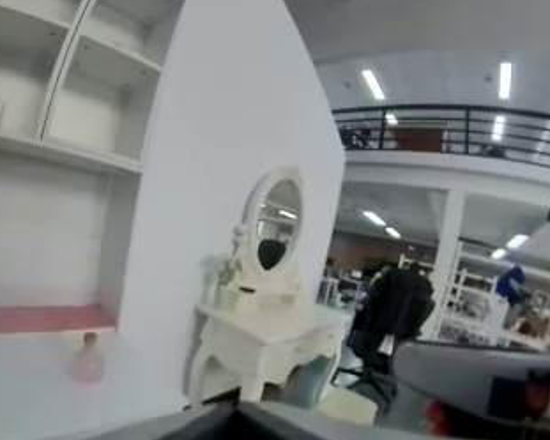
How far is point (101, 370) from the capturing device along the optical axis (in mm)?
465

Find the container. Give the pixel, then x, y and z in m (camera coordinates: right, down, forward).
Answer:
(87, 357), at (-0.417, 0.303, 0.449)

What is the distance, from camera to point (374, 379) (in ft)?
7.80

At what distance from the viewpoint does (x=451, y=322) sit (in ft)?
12.29

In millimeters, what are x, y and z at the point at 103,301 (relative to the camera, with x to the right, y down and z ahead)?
(-631, 288, 820)

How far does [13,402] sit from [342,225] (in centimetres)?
532.4

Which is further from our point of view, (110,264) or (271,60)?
(271,60)

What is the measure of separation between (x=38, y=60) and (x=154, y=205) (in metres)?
0.70

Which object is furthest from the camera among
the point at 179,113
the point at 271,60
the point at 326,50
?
the point at 326,50

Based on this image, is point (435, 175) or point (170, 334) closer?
point (170, 334)

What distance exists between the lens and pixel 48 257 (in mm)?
726

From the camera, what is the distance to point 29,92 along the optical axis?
62.3 centimetres

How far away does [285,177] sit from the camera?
1.75 m

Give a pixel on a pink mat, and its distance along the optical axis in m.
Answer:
(45, 318), 0.622 m

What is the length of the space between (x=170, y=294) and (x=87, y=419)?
855mm

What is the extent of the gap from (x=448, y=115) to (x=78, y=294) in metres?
4.92

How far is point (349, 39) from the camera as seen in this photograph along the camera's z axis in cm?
329.2

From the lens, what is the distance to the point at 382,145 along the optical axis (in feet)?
14.04

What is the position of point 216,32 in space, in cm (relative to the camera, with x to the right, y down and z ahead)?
(-25.0, -95.6, 123.0)
